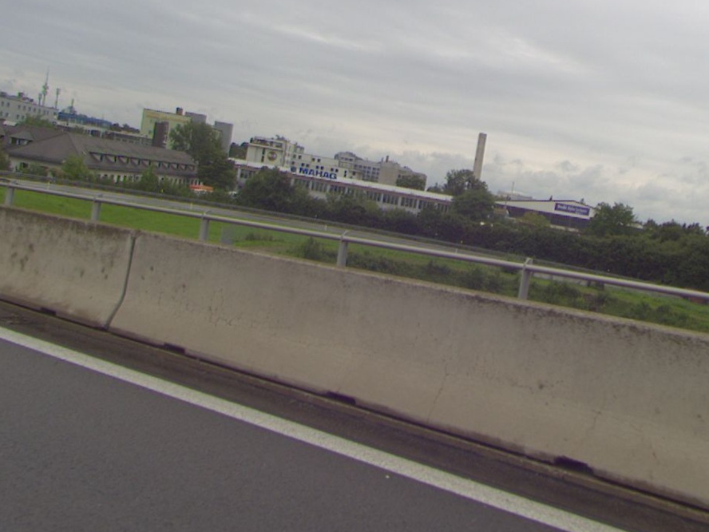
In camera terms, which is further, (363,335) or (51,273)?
(51,273)

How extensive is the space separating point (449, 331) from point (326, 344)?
117 centimetres

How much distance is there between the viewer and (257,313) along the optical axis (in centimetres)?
723

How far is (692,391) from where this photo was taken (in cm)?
491

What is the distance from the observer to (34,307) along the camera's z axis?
9.03m

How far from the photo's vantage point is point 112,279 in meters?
8.49

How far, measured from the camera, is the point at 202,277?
771 centimetres

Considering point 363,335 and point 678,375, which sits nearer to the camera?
point 678,375

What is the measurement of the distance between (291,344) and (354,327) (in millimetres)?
686

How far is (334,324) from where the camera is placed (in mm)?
6705

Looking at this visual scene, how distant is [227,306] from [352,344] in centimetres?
146

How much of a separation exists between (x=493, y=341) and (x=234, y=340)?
258 centimetres

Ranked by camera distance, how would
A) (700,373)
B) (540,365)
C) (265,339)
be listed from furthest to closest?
(265,339)
(540,365)
(700,373)

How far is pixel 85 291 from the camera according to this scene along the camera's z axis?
8.72 m

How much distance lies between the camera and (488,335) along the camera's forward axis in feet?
19.1

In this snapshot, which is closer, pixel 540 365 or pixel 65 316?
pixel 540 365

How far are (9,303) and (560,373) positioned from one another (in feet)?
21.5

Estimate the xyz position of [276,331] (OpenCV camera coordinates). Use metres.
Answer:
(-0.66, 0.55, 7.08)

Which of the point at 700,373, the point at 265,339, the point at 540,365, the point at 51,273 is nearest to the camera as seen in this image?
the point at 700,373

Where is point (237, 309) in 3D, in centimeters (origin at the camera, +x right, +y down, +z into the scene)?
(-104, 37, 739)

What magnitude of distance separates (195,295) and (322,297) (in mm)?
1511

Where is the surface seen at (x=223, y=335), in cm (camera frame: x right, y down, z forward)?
(-117, 60, 741)

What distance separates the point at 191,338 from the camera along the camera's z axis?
756cm
